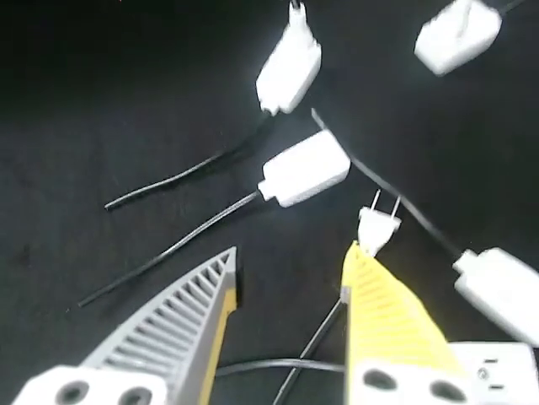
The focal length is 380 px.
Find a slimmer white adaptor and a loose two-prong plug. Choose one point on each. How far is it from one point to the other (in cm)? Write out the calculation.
Slimmer white adaptor: pixel (289, 62), depth ≈ 25.6 cm
Loose two-prong plug: pixel (379, 224), depth ≈ 22.7 cm
Difference across the image ≈ 11.7 cm
Depth difference = 25.6 - 22.7 = 2.9 cm
Total distance = sqrt(difference across the image^2 + depth difference^2) = sqrt(11.7^2 + 2.9^2) = 12.1 cm
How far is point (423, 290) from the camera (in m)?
0.223
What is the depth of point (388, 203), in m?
0.241
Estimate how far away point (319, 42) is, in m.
0.286
